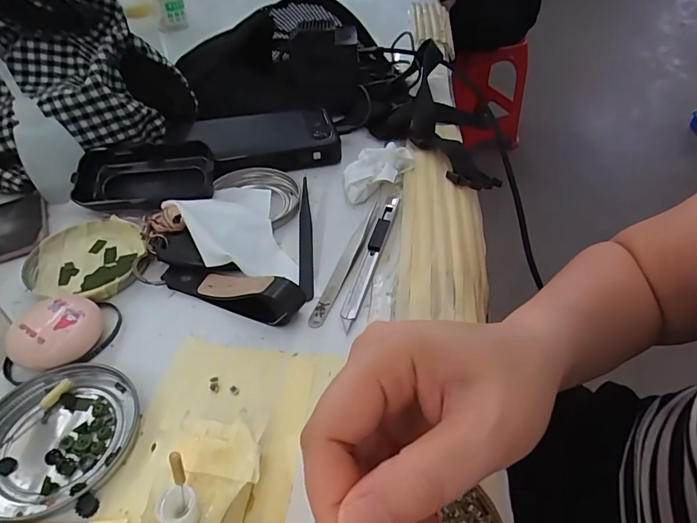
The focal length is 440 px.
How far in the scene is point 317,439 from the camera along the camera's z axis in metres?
0.145

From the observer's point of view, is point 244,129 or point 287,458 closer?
point 287,458

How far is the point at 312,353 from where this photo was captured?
0.273 m

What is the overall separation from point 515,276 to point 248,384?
4.711 feet

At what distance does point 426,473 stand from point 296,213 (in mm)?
256

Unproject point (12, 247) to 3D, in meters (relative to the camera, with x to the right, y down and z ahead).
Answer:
(-0.246, -0.010, 0.334)

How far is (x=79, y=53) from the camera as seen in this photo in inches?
15.62

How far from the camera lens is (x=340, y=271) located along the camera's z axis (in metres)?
0.314

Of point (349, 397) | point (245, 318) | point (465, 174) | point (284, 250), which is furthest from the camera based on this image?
point (465, 174)

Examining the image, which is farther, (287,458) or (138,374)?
(138,374)

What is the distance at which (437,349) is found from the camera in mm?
159

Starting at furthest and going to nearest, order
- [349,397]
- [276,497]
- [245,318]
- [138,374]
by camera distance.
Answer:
[245,318] > [138,374] > [276,497] > [349,397]

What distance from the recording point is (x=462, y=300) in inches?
11.62

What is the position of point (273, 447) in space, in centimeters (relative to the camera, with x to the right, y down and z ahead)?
(-3.9, 9.7, 23.1)

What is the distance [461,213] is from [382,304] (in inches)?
4.62

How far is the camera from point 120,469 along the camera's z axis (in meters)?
0.227

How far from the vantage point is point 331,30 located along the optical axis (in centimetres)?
47.5

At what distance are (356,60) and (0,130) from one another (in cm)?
34.3

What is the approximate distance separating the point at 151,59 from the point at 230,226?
20.6cm

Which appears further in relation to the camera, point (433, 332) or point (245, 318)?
point (245, 318)

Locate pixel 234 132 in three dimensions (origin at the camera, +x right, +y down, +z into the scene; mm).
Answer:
(-107, -121, 419)

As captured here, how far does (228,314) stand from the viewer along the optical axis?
11.62 inches

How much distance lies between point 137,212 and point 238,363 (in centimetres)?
17.1
